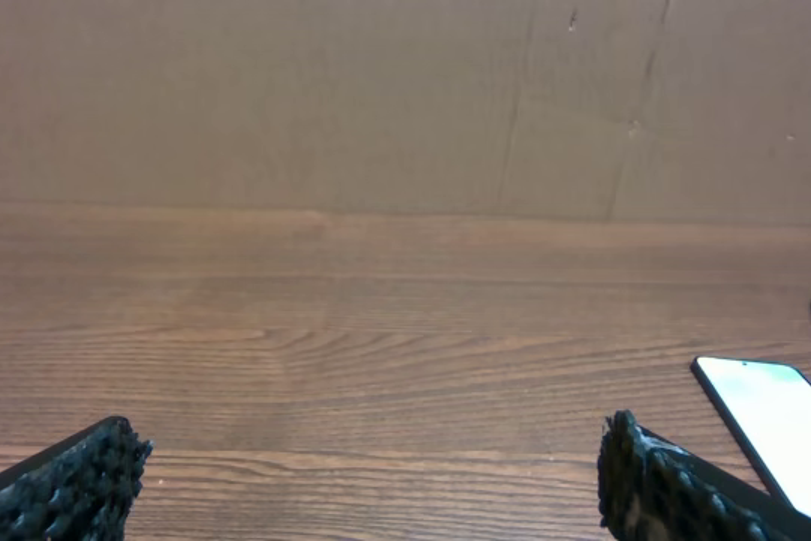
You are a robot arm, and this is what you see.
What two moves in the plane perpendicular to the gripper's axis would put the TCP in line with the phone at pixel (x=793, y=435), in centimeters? Right: 27.1 cm and down: 16.1 cm
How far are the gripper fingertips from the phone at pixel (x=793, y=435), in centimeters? Approx. 35.6 cm
